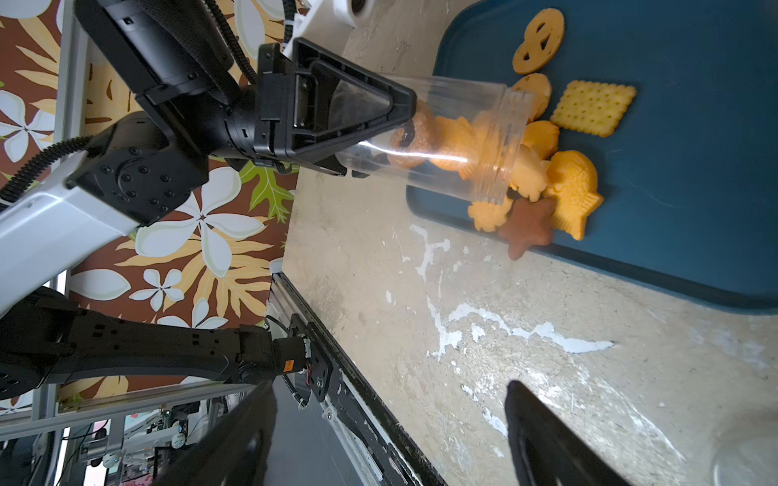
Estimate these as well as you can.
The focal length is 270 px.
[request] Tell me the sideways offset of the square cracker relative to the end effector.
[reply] Right: 149 millimeters
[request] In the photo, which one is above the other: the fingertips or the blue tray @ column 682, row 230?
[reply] The blue tray @ column 682, row 230
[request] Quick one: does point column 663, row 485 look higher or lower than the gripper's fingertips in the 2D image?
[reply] Lower
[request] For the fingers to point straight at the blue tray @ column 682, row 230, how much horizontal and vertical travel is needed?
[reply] Right: 178 millimeters; up: 20 millimeters
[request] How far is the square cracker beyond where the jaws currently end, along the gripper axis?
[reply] Roughly 160 millimeters
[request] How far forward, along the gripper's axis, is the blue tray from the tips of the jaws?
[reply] Roughly 91 millimeters
